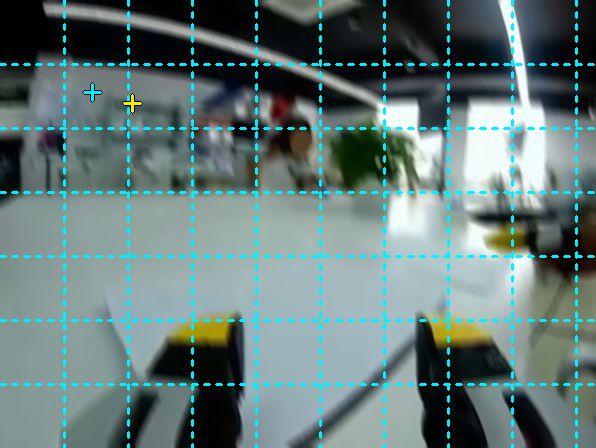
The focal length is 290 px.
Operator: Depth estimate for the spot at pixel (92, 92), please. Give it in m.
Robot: 3.61
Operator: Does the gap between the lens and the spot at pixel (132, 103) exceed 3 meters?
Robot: yes
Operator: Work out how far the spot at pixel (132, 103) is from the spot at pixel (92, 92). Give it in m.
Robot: 0.85
